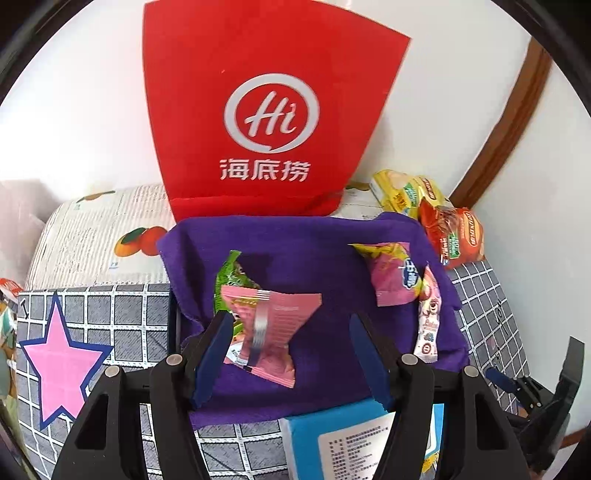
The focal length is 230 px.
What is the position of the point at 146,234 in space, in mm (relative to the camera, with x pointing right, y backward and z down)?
(-195, -259, -30)

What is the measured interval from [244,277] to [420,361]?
6.05 inches

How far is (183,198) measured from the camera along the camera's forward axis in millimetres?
238

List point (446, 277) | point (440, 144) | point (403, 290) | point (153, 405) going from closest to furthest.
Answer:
point (153, 405) → point (403, 290) → point (446, 277) → point (440, 144)

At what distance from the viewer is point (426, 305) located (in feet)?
0.768

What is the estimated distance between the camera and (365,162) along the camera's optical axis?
38.9 centimetres

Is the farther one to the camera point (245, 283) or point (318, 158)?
point (318, 158)

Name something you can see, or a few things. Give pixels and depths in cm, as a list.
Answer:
- purple towel [303,240]: 27.6 cm
- pink-and-yellow packet [392,281]: 22.4 cm
- red paper bag [273,111]: 16.9 cm
- green packet [231,281]: 18.4 cm
- pink packet [275,325]: 16.8 cm

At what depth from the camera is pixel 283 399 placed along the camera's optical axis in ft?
0.603

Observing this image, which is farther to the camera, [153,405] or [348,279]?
[348,279]

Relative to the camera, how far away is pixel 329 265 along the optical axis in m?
0.277

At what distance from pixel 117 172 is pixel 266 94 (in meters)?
0.285

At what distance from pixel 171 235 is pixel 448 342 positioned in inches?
13.95

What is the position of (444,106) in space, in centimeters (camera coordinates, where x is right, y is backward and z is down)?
(29.7, -29.3, -29.1)

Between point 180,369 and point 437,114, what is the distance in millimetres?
514

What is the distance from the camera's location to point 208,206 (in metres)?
0.255

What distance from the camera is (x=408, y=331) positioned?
0.814ft

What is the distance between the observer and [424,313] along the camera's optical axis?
23.0cm
